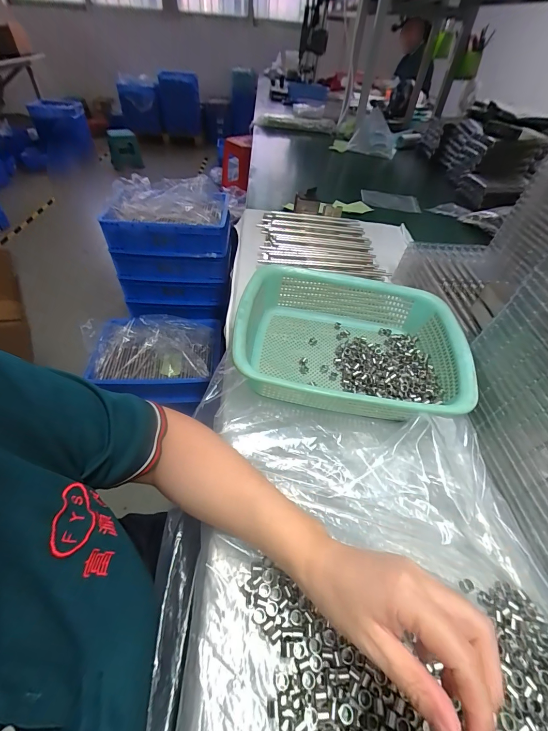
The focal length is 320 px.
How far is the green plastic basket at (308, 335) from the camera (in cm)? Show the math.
Edge pixels: (232, 326), (475, 368)
Actual size ~ 34.3 cm
Apparent size = sqrt((475 - 232)**2 + (368 - 326)**2) = 247 px
Depth = focal length * actual size / apparent size = 320 * 34.3 / 247 = 44.4 cm
